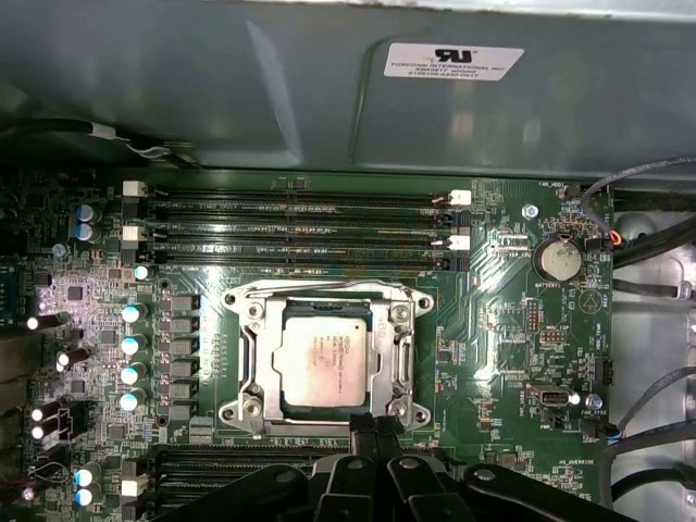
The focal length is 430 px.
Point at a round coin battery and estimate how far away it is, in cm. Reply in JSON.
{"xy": [558, 258], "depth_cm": 20.8}
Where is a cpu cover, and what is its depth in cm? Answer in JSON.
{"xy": [398, 349], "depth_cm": 20.5}
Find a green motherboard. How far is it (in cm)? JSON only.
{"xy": [512, 325], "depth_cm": 21.4}
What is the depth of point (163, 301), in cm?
20.7
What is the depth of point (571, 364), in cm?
21.5
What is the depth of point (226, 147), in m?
0.185
